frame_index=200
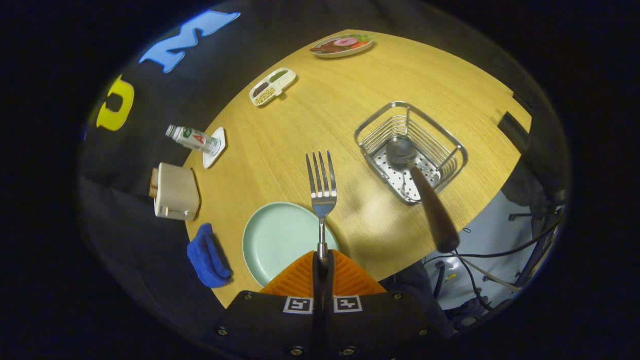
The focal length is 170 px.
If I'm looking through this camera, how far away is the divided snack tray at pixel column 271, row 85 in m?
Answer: About 0.428 m from the camera.
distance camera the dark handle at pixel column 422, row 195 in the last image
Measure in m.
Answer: Around 0.100 m.
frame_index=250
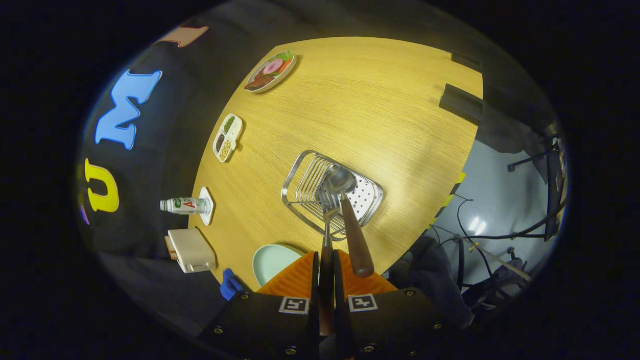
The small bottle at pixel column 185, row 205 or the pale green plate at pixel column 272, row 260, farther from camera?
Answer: The small bottle is deeper.
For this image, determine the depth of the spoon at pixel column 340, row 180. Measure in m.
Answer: I'd say 0.248 m.
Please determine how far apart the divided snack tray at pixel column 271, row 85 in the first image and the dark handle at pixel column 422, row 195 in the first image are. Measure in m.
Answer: Looks like 0.529 m.
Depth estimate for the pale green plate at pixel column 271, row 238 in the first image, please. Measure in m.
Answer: I'd estimate 0.270 m.
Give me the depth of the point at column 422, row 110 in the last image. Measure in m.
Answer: 0.216 m or so.
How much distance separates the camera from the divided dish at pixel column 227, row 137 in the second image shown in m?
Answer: Approximately 0.485 m.
